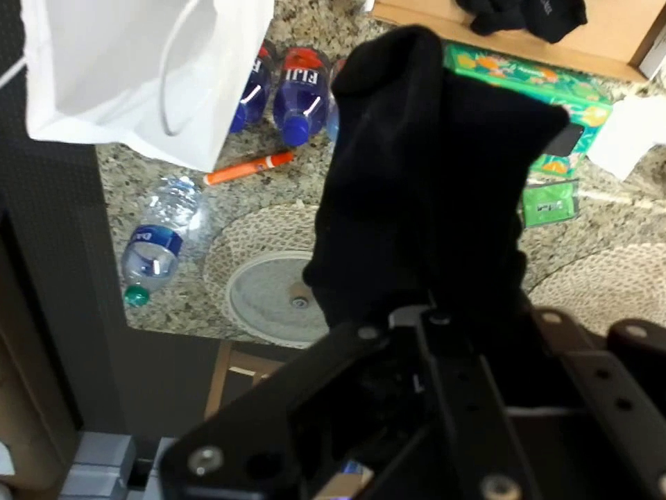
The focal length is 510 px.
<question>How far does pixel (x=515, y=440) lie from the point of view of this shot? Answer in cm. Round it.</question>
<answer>I'd say 8 cm.</answer>
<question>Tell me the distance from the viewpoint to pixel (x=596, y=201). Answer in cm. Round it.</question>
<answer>72 cm from the camera.</answer>
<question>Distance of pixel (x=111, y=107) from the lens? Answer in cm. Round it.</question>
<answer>Roughly 47 cm.</answer>
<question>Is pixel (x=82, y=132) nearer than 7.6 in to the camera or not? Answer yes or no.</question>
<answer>no</answer>
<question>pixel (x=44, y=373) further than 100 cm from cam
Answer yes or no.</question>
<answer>yes</answer>
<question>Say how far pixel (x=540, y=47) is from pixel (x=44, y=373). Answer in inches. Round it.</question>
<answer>About 97 in apart.</answer>
